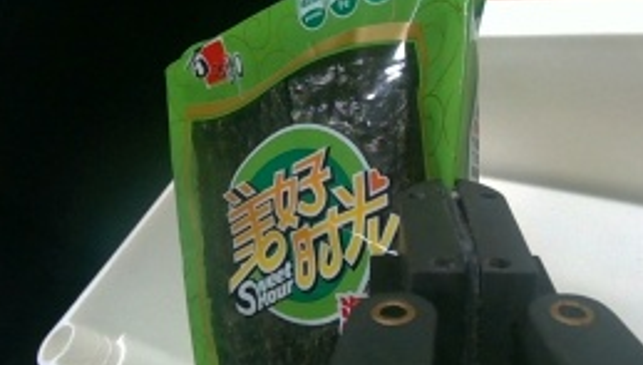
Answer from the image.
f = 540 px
Input: For point column 639, row 145 and point column 251, row 271, whose distance to the camera is larger?
Output: Point column 639, row 145
Input: Determine whether point column 237, row 264 is positioned at a distance of less than 100 mm from the camera. Return a boolean.
Output: False
Input: What distance separates point column 232, row 75 from the camera in mm?
Output: 171 mm
Input: Calculate the distance from point column 361, row 18 to point column 639, row 145. [mm]
Output: 124 mm
Input: Which is closer to the camera if you compare point column 361, row 18 and point column 137, row 155?
Output: Point column 361, row 18
Input: What's the camera's distance to point column 413, row 21 in mm?
Output: 123 mm
